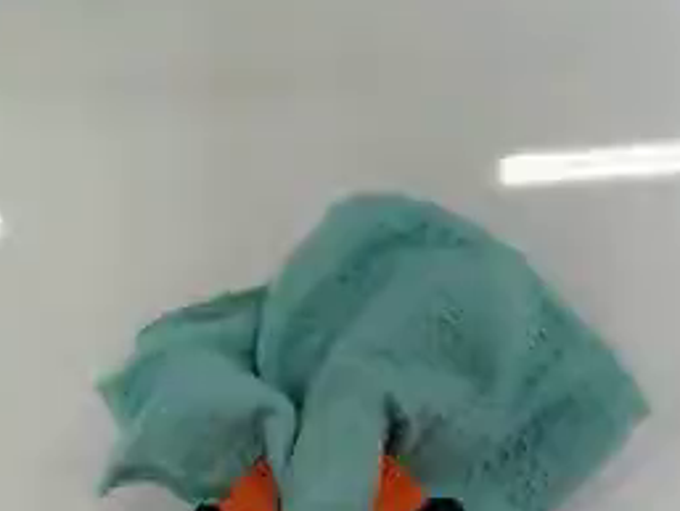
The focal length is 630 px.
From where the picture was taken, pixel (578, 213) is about 25 cm away.
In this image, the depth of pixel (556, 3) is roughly 28 cm.
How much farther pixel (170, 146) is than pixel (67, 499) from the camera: 4 cm.
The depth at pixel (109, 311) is 23 cm.
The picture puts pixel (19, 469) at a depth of 22 cm.
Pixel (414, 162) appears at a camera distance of 26 cm.
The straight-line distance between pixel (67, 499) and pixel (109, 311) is 7 cm.
